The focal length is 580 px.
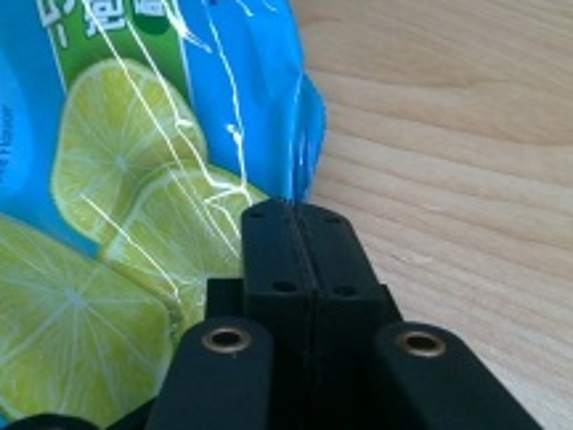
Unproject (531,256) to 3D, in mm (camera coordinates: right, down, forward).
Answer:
(55, 9, 134)

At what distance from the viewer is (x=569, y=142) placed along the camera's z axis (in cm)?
15.6

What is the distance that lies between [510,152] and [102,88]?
10.4 cm

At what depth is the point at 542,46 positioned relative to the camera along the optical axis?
17.8 cm

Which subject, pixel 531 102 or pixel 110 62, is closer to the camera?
pixel 110 62

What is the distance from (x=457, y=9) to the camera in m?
0.186

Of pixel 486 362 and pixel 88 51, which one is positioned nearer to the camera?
pixel 486 362

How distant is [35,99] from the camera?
0.141 meters

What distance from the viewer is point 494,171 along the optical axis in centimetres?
14.8

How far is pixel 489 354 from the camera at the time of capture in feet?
0.391

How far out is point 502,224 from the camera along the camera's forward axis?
0.139m

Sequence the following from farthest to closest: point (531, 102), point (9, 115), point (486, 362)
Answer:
1. point (531, 102)
2. point (9, 115)
3. point (486, 362)

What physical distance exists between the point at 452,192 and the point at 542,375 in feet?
0.153

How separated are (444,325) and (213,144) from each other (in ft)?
0.208

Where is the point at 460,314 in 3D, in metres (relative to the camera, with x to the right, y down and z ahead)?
(0.036, 0.021, 0.124)

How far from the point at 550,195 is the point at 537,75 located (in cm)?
4.4

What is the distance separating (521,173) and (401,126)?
3.2 centimetres

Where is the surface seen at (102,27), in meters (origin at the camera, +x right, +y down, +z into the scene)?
(-0.046, -0.047, 0.142)

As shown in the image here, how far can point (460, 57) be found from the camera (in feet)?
0.567

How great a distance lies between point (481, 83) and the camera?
167 mm

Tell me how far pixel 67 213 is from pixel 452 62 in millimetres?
115

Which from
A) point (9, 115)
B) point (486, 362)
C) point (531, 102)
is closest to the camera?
point (486, 362)
